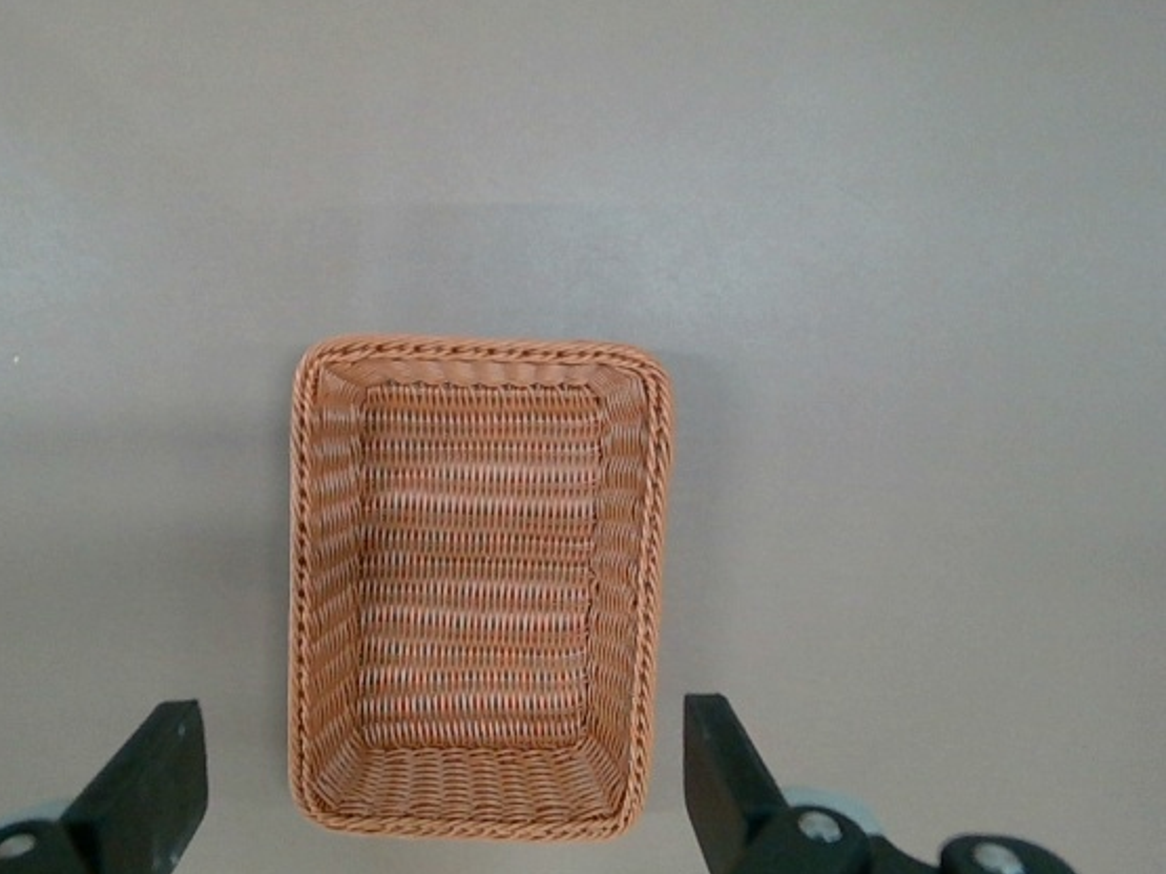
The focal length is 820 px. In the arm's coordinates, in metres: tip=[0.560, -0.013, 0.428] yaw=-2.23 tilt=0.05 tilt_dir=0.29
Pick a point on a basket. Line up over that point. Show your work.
Basket: at (307, 601)
Going straight down, the gripper lands at: (502, 447)
Error right in the image ≈ -0.129 m
Error up in the image ≈ -0.096 m
Image right, in the arm's axes = (cos(yaw), sin(yaw)) = (cos(-2.23), sin(-2.23)) = (-0.612, -0.790)
Image up, in the arm's axes = (-sin(yaw), cos(yaw)) = (0.790, -0.612)
Move = error right * image right + error up * image up = -0.129 * (-0.612, -0.790) + (-0.096) * (0.790, -0.612) = (0.003, 0.161) m
Target = tip + move = (0.560, -0.013) + (0.003, 0.161) = (0.563, 0.148) m
Length of the move = sqrt(0.003^2 + 0.161^2) = 0.161 m
Lined up before moving (within 0.02 m)? 0.161 >= 0.02, so no
